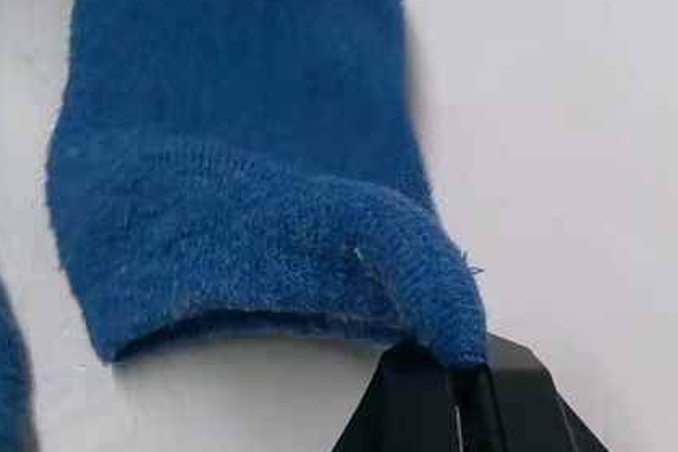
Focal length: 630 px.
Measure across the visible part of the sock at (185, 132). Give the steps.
Physical span ≈ 7.1 cm
Edge pixels: (57, 132), (411, 132)
Span in the image = 411 - 57 = 354 px
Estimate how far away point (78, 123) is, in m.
0.124
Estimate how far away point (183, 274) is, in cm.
10.7
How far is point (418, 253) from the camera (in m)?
0.089
